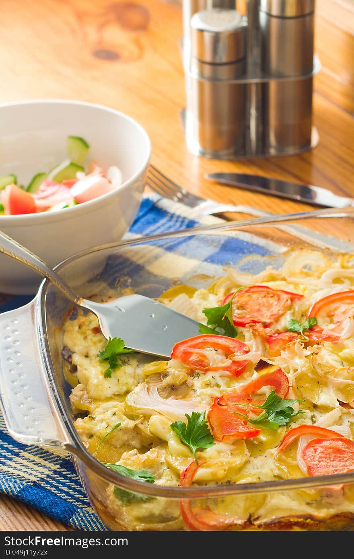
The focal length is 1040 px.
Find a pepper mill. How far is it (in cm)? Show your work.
Pixel: (217, 82)
Edges: (217, 156), (218, 9)
Size in the image = sqrt((218 - 217)**2 + (156 - 9)**2) = 147 px
True size ~ 11.6 cm
Depth = focal length * true size / size in the image = 1040 * 11.6 / 147 = 82.1 cm
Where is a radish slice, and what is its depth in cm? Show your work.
Pixel: (90, 188)
Edges: (71, 194), (109, 181)
Size in the image = sqrt((109 - 71)**2 + (194 - 181)**2) = 40 px
True size ~ 2.8 cm
Depth = focal length * true size / size in the image = 1040 * 2.8 / 40 = 72.8 cm
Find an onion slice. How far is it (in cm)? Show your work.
Pixel: (159, 403)
Edges: (127, 396), (203, 410)
Size in the image = sqrt((203 - 127)**2 + (410 - 396)**2) = 77 px
True size ~ 4.3 cm
Depth = focal length * true size / size in the image = 1040 * 4.3 / 77 = 58.1 cm
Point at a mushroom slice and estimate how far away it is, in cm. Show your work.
Pixel: (170, 383)
Edges: (145, 380), (191, 385)
Size in the image = sqrt((191 - 145)**2 + (385 - 380)**2) = 46 px
True size ~ 2.7 cm
Depth = focal length * true size / size in the image = 1040 * 2.7 / 46 = 61.0 cm
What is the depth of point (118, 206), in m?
0.686
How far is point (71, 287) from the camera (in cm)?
64.1
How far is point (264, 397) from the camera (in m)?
0.581
